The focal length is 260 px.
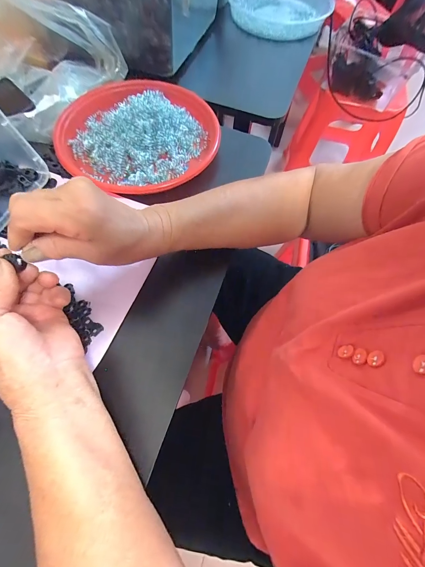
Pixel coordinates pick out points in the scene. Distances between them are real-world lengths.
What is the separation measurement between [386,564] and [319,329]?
134mm

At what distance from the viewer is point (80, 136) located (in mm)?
400

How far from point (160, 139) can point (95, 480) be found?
1.340 ft

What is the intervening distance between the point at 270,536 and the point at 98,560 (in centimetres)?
12.1

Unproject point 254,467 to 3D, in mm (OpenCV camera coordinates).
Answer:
(37, 163, 230)

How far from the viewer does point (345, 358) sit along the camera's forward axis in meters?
0.198

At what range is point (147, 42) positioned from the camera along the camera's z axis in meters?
0.466

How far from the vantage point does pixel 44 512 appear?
16.7 cm

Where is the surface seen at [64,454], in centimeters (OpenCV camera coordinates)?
(-10.0, 11.6, 17.6)

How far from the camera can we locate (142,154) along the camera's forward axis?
0.380 metres

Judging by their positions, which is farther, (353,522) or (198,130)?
(198,130)

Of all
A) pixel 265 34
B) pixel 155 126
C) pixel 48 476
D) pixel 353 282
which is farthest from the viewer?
pixel 265 34

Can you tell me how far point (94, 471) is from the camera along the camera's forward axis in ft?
0.590

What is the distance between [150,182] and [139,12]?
307 millimetres

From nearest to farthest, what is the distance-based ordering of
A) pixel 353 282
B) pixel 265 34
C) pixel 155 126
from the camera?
pixel 353 282 → pixel 155 126 → pixel 265 34

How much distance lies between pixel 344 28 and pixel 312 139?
506mm

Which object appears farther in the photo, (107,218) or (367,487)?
(107,218)

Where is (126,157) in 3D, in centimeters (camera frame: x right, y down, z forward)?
(-12.5, -18.3, 37.6)

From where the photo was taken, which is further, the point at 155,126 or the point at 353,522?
the point at 155,126

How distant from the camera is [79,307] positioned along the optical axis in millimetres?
294

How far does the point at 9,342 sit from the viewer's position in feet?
0.613

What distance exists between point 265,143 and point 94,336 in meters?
0.407

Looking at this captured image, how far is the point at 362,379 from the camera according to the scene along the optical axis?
181 mm
